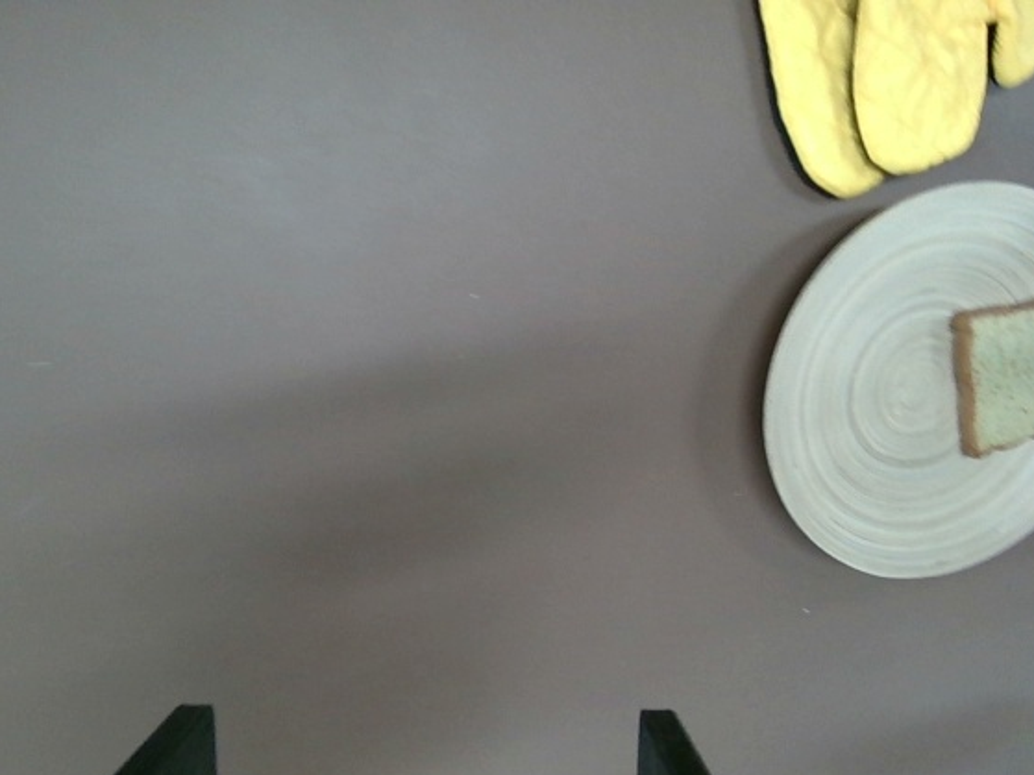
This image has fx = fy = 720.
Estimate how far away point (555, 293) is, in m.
0.498
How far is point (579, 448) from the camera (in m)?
0.529
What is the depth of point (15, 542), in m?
0.476
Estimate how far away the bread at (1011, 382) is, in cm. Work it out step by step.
Physical size ≈ 10.8 cm
Edge pixels: (1005, 306), (1017, 444)
Apparent size = √((1017 - 1005)² + (444 - 306)²) = 139 px
Distance = focal length × physical size / apparent size = 720 × 10.8 / 139 = 55.9 cm
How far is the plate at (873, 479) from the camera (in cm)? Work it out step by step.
Physical size ≈ 29.4 cm
Edge pixels: (912, 198), (912, 578)
Apparent size = 578 - 198 = 380 px
Distance = focal length × physical size / apparent size = 720 × 29.4 / 380 = 55.7 cm
